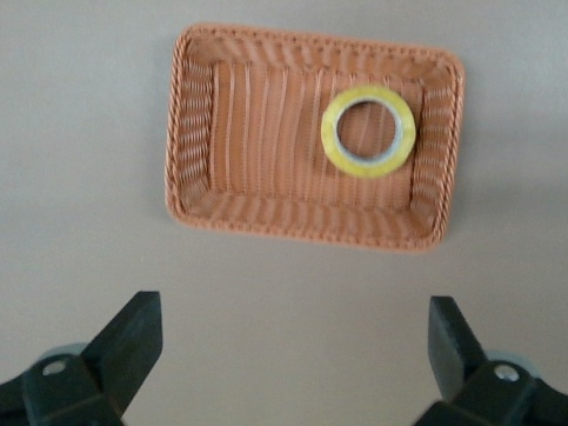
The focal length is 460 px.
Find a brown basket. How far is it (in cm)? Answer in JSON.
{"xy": [248, 167], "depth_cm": 60.4}
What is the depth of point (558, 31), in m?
0.58
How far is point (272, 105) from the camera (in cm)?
59.5
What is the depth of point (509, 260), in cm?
61.9
